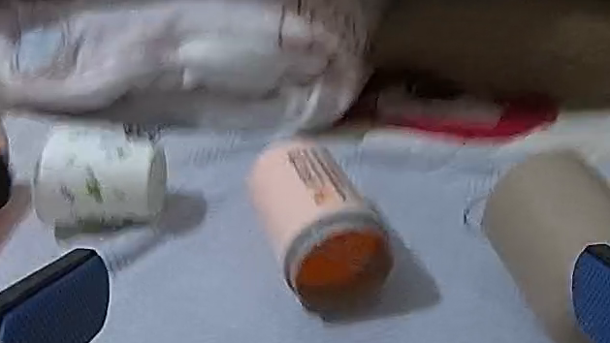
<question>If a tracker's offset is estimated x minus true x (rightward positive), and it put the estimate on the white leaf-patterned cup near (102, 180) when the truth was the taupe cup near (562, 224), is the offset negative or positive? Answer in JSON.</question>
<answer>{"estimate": "negative"}</answer>
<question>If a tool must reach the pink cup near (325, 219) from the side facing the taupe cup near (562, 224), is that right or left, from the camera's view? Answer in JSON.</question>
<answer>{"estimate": "right"}</answer>
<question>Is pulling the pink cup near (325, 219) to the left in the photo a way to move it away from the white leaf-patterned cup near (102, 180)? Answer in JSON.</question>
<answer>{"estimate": "no"}</answer>
